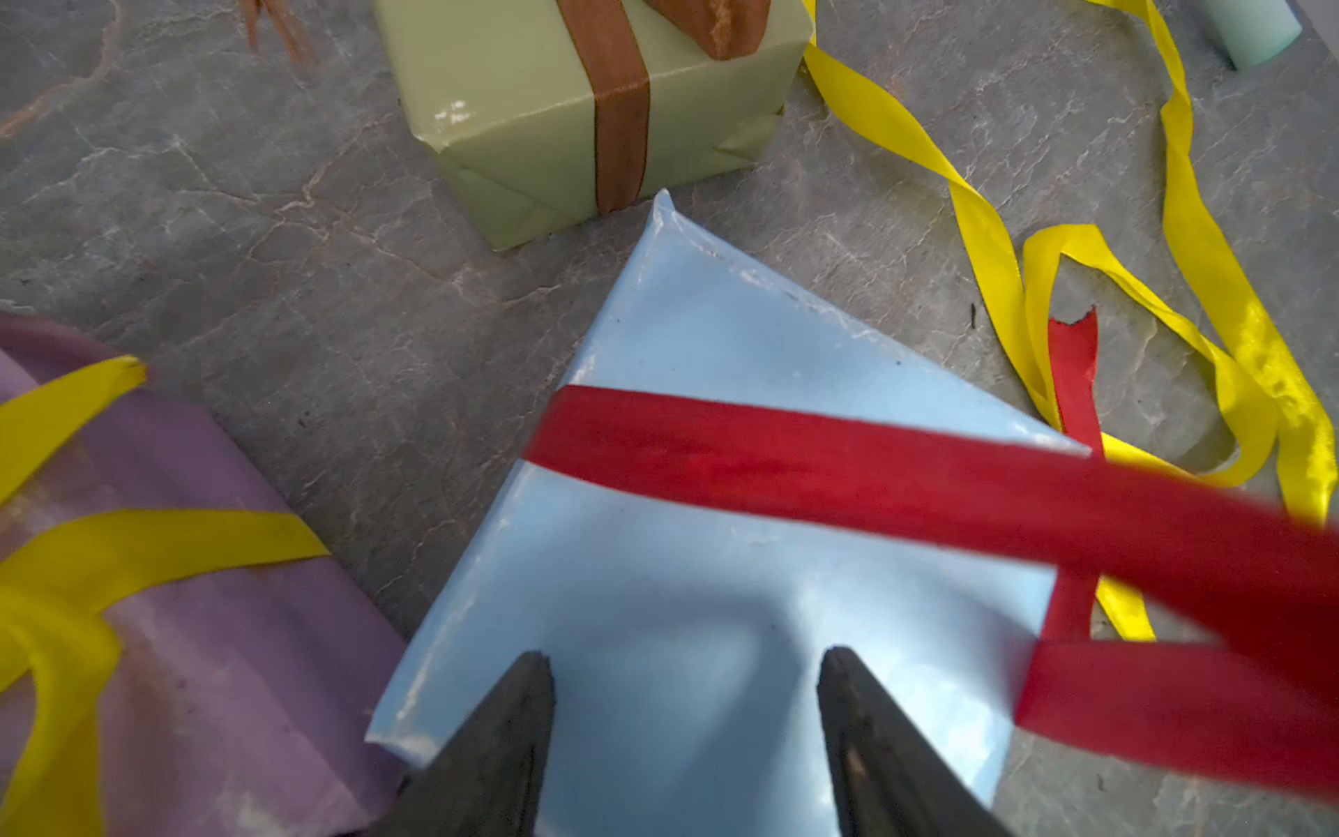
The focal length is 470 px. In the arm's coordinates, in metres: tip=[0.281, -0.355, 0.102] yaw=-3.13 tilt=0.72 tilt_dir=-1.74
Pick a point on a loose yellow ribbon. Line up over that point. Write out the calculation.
Loose yellow ribbon: at (895, 134)
Spot straight below the gripper: (640, 612)
Gap right in the picture ~ 0.112 m
Gap up in the picture ~ 0.192 m
Picture right, in the arm's axes = (cos(yaw), sin(yaw)) = (cos(-3.13), sin(-3.13)) = (-1.000, -0.012)
Picture up, in the arm's axes = (-sin(yaw), cos(yaw)) = (0.012, -1.000)
Move = gap right * picture right + gap up * picture up = 0.112 * (-1.000, -0.012) + 0.192 * (0.012, -1.000) = (-0.110, -0.193) m
New position = tip + move = (0.281, -0.355) + (-0.110, -0.193) = (0.171, -0.548) m
Length of the move = sqrt((-0.110)**2 + (-0.193)**2) = 0.222 m
Already lined up (within 0.02 m)? 0.222 >= 0.02, so no
